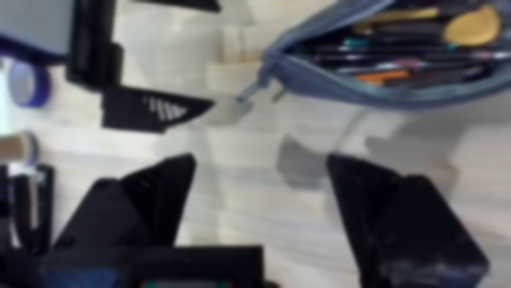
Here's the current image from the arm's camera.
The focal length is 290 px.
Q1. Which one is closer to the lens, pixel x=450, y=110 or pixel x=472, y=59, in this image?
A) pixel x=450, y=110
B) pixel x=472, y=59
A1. B

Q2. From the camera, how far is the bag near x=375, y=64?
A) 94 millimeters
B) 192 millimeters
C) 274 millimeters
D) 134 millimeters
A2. C

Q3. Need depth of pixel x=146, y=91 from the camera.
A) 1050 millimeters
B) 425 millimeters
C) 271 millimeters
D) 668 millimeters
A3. C

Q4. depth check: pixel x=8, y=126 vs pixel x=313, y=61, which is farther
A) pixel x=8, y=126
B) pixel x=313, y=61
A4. A

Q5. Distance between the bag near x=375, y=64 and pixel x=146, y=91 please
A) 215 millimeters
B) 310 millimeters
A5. A

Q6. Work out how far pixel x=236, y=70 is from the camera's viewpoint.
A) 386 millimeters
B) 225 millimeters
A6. A

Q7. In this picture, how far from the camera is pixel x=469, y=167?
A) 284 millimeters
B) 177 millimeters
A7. A

